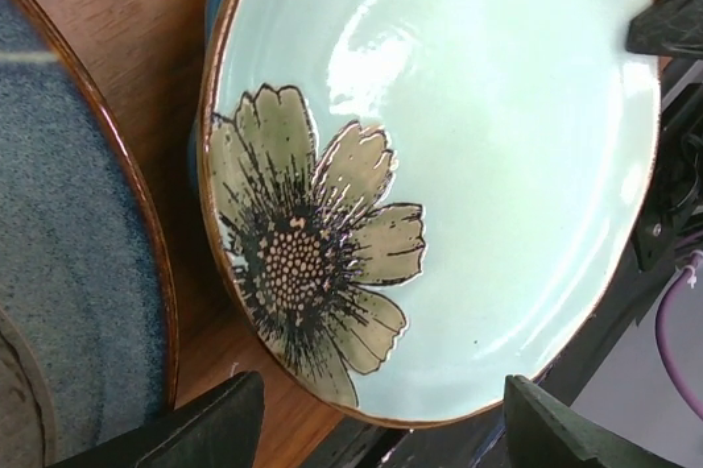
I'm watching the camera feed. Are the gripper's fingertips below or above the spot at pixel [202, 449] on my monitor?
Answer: above
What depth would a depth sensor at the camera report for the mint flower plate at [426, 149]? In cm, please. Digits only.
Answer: 18.7
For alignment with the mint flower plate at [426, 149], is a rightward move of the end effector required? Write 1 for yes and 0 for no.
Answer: 1
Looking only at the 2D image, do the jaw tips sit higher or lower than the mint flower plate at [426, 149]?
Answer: lower
